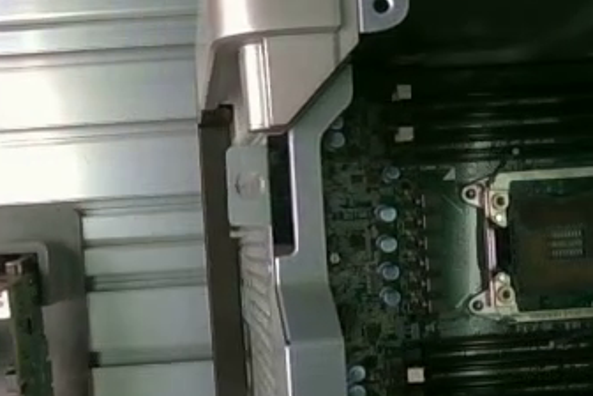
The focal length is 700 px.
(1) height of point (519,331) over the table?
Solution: Roughly 0.019 meters
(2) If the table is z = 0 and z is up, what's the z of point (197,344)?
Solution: Roughly 0.000 meters
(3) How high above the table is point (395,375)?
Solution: Roughly 0.021 meters
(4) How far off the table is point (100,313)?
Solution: Roughly 0.000 meters
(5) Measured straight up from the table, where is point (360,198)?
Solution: Roughly 0.019 meters
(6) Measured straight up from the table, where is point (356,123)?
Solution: Roughly 0.020 meters
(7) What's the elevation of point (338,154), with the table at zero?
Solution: Roughly 0.018 meters
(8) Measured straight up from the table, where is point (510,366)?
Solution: Roughly 0.020 meters
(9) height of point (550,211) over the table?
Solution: Roughly 0.019 meters
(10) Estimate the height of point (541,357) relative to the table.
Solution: Roughly 0.019 meters
